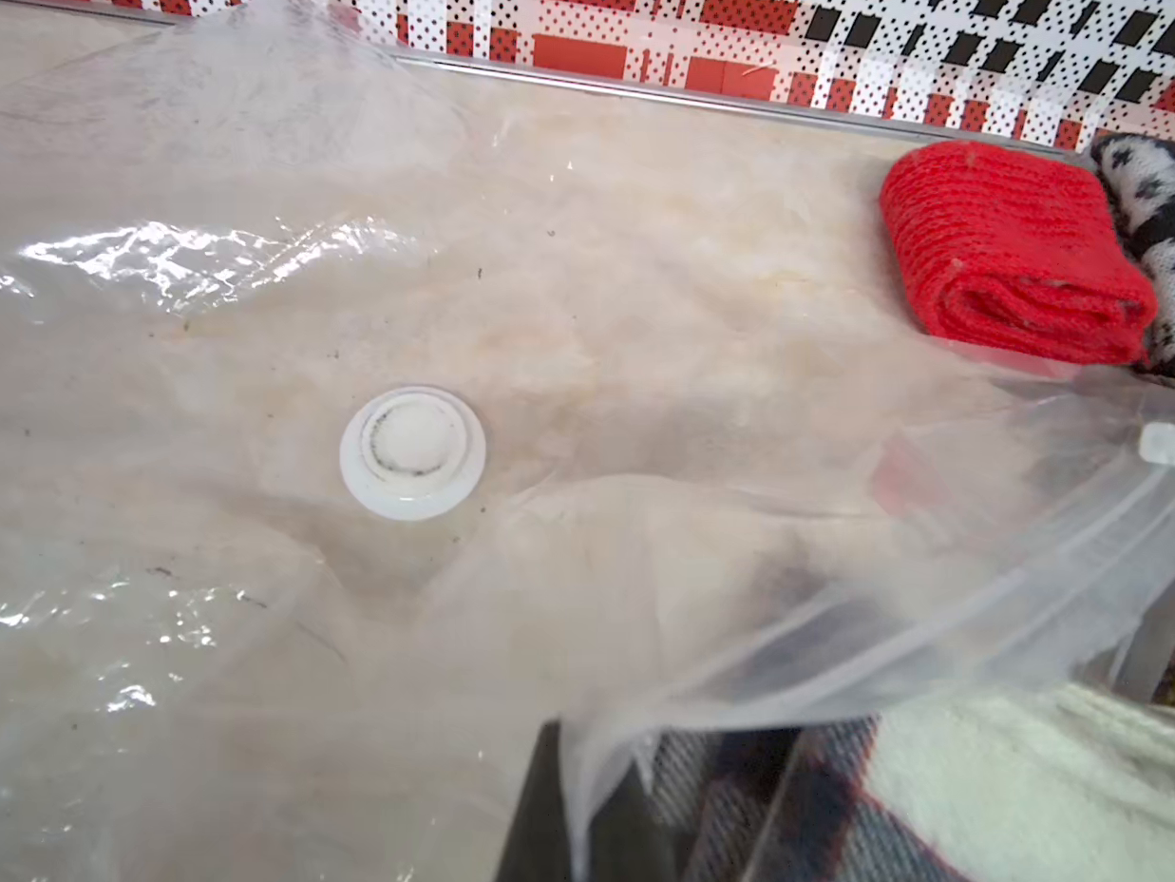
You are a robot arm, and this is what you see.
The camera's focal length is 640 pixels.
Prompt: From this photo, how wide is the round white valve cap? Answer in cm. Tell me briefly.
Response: Side to side, the width of the round white valve cap is about 5.6 cm.

